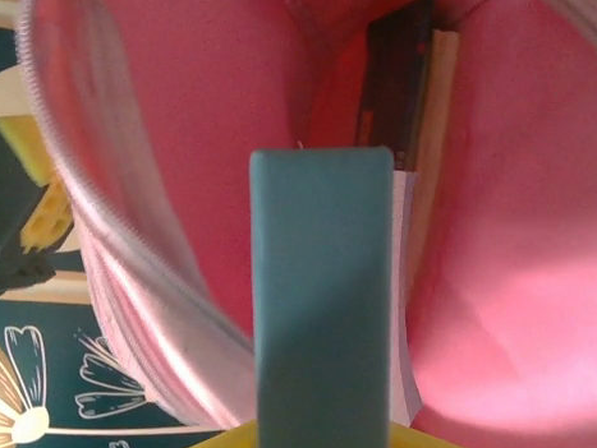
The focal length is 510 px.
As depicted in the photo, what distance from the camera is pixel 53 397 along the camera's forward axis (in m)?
0.668

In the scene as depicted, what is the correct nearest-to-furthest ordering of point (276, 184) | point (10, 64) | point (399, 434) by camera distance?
point (276, 184)
point (399, 434)
point (10, 64)

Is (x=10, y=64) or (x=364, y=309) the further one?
(x=10, y=64)

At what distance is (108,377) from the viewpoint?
68.1 centimetres

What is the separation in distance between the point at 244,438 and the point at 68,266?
0.664m

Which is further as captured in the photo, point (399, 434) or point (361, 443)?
point (399, 434)

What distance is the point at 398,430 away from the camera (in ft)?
0.260

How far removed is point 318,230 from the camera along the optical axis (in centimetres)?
5.1

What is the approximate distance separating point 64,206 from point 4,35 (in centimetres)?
54.8

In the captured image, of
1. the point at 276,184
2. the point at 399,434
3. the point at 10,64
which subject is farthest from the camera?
the point at 10,64

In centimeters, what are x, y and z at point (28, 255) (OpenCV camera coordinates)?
(-13.0, 1.6, 24.4)

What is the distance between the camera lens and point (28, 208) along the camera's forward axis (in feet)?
0.726

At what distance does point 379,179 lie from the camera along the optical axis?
0.051 meters

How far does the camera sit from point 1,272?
23.3 centimetres

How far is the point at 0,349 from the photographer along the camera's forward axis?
2.154ft

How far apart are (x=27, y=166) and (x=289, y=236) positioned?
0.679 feet

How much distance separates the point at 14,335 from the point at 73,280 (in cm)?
10.3

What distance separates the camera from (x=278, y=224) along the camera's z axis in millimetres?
50

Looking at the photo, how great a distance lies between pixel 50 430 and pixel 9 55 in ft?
1.626

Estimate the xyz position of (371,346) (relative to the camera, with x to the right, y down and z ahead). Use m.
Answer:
(0.007, 0.013, 0.051)

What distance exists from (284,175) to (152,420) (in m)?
0.729

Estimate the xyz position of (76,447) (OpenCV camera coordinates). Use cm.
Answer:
(-30.5, 30.6, 67.3)

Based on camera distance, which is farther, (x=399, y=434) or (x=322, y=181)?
(x=399, y=434)
